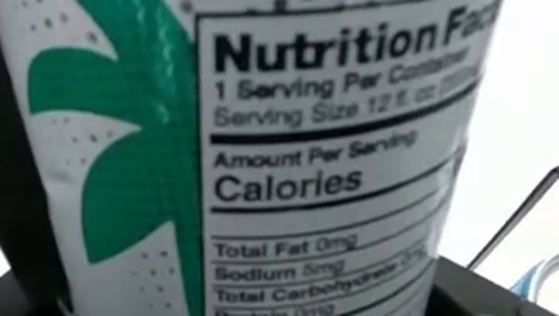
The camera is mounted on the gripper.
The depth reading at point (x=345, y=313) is 7.0 cm.
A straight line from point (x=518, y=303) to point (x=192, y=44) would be 6.5 cm long.
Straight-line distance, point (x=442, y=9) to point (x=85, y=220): 4.3 cm.
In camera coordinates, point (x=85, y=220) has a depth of 6.3 cm.
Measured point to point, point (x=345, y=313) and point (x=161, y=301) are 2.2 cm apart.
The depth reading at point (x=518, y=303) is 8.9 cm.
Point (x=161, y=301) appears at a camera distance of 6.5 cm.
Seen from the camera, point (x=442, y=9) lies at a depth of 5.7 cm.
